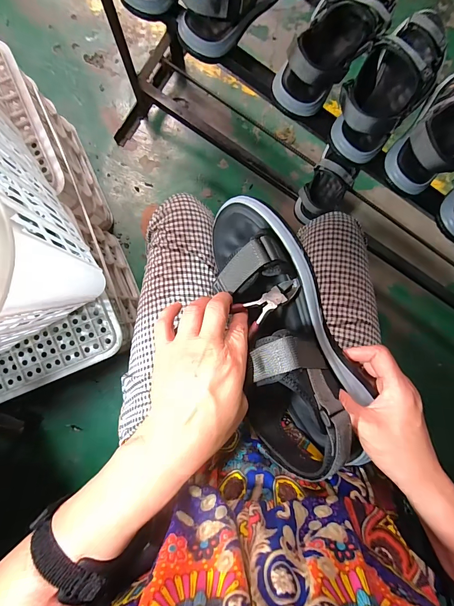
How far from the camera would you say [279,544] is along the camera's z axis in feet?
0.720

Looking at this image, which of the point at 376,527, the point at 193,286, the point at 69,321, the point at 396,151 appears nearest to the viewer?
the point at 376,527

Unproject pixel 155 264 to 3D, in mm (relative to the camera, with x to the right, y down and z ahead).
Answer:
(-102, -54, 429)

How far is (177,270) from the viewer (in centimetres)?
41.7

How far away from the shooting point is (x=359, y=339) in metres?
0.419

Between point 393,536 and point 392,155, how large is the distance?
21.44 inches

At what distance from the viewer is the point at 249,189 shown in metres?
0.936

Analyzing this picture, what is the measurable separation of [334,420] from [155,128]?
97.5 centimetres

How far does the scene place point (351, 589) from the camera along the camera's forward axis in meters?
0.197

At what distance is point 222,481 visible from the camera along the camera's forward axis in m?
0.295

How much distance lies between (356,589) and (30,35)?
4.442 feet

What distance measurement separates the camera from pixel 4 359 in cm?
61.4

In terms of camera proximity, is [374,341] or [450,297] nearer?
[374,341]

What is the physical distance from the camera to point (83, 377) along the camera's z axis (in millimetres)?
952

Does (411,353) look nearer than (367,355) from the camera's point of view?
No

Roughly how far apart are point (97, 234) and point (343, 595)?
786 millimetres

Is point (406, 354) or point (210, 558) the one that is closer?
point (210, 558)

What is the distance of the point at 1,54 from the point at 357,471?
3.118 feet

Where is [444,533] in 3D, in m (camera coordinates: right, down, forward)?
(0.176, 0.186, 0.245)

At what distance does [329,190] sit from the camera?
2.677 ft

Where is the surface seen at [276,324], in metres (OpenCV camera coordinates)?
(0.053, 0.023, 0.329)

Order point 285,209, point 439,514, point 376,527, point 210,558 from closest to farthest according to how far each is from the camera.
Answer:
1. point 210,558
2. point 439,514
3. point 376,527
4. point 285,209

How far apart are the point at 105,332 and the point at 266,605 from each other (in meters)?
0.535
